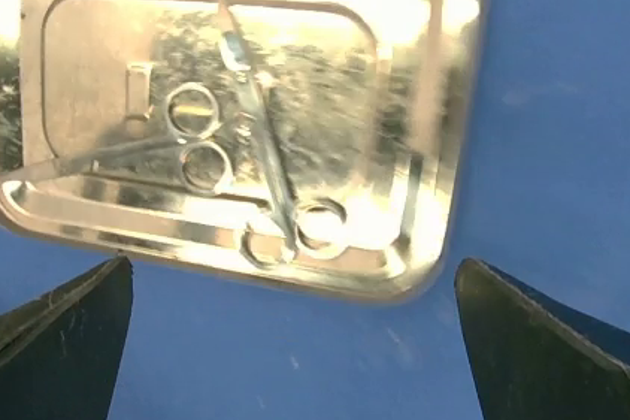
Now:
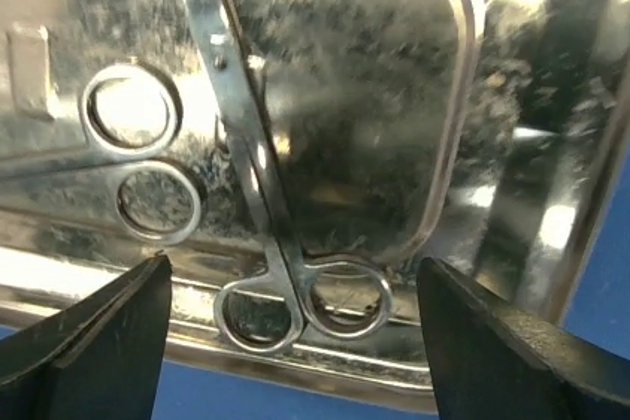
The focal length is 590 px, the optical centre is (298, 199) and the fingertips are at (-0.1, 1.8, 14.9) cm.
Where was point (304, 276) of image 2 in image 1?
[293, 215]
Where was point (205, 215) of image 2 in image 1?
[234, 176]
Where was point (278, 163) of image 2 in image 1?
[277, 141]
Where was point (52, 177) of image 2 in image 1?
[144, 154]
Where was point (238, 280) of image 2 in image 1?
[252, 220]
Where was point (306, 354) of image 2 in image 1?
[297, 272]
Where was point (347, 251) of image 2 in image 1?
[318, 196]
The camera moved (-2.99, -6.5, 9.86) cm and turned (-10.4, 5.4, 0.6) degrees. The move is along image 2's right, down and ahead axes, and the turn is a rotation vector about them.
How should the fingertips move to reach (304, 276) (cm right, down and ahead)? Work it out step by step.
Match in image 1: (293, 215)
Lens distortion: small
With the camera's turn undone = (293, 215) rotated by (10.4, -5.4, -0.6) degrees = (236, 107)
Shift in y = 107 - 276 = -169 px
Pixels from centre = 107 - 199 = -92 px
Depth = (focal length * move down - pixels from centre * move ahead) / shift = (590 * (-6.5) - (-92) * 9.86) / (-169) = (-3835 - (-907.12)) / (-169) = -2927.88 / (-169) = 17.3 cm
Right of the camera = (x - centre x) * depth / focal length = (304 - 298) * 17.3 / 590 = 0.2 cm
Down from the camera = (y - centre y) * depth / focal length = (276 - 199) * 17.3 / 590 = 2.3 cm
From the fingertips = (right, down, depth) - fingertips = (0.2, 2.3, 17.3) - (-0.1, 1.8, 14.9) = (0.3, 0.5, 2.4) cm
If I closed now, would that point be between the fingertips? no
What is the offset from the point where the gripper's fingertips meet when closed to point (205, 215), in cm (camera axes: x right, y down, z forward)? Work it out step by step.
Match in image 1: (234, 176)
Lens distortion: small
With the camera's turn undone = (234, 176) rotated by (10.4, -5.4, -0.6) degrees = (174, 67)
Shift in y = 67 - 215 = -148 px
Pixels from centre = 67 - 199 = -132 px
Depth = (focal length * move down - pixels from centre * move ahead) / shift = (590 * (-6.5) - (-132) * 9.86) / (-148) = (-3835 - (-1301.52)) / (-148) = -2533.48 / (-148) = 17.1 cm
Right of the camera = (x - centre x) * depth / focal length = (205 - 298) * 17.1 / 590 = -2.7 cm
Down from the camera = (y - centre y) * depth / focal length = (215 - 199) * 17.1 / 590 = 0.5 cm
From the fingertips = (right, down, depth) - fingertips = (-2.7, 0.5, 17.1) - (-0.1, 1.8, 14.9) = (-2.6, -1.3, 2.2) cm
If I closed now, would that point be between the fingertips? no
